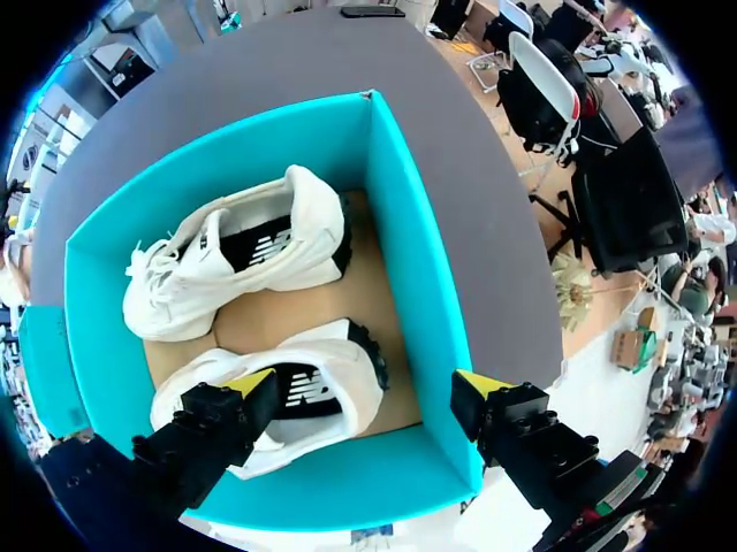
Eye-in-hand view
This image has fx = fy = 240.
which is deeper the spot at pixel (340, 254) or the box wall @ (397, 220)
Answer: The spot at pixel (340, 254).
Say the depth of the spot at pixel (301, 92). Answer in inches.
Answer: 11.1 inches.
The spot at pixel (430, 112) — depth (inches)?
Answer: 11.4 inches.
